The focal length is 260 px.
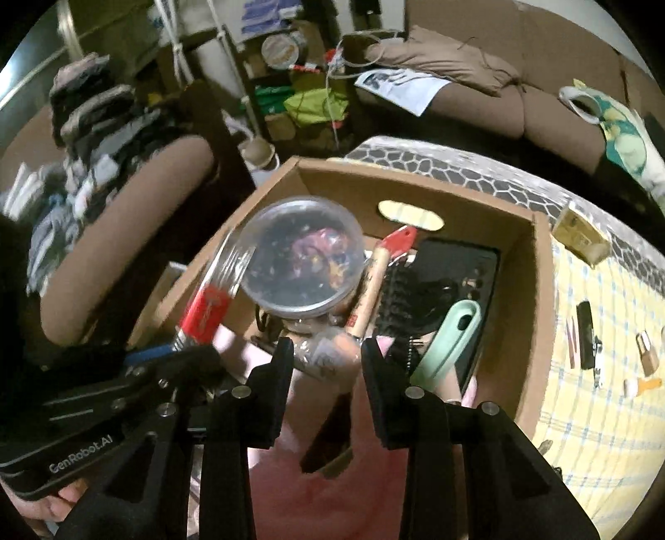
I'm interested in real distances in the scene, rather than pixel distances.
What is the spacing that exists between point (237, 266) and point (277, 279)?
0.085 feet

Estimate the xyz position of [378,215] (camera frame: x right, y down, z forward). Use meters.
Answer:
(0.048, -0.055, 0.229)

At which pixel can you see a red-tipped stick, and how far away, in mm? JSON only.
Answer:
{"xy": [374, 283], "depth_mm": 187}

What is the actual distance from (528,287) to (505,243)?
0.056 metres

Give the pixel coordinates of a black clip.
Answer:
(586, 332)

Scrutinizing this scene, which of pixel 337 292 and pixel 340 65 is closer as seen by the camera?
pixel 337 292

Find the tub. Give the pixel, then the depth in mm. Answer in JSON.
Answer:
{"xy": [304, 258], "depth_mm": 159}

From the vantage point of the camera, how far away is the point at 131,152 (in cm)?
49.9

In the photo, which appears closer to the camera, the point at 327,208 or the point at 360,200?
the point at 327,208

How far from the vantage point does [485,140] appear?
24.43 inches

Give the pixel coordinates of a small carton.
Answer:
[582,237]

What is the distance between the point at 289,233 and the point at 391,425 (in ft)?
0.429

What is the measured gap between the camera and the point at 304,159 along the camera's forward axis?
0.739 ft

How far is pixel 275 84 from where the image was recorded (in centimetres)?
114.7

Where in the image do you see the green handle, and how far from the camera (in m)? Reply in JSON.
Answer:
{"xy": [449, 337], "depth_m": 0.148}

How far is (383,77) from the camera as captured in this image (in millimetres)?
674

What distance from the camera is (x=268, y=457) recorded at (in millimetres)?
123

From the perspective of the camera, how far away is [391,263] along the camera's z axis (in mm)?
196

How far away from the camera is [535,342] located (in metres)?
0.095

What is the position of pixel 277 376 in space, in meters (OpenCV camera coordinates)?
(-0.018, 0.038, 0.090)

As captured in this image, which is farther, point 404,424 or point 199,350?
point 199,350

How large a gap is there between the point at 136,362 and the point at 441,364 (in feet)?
0.585

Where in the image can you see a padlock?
(648, 349)
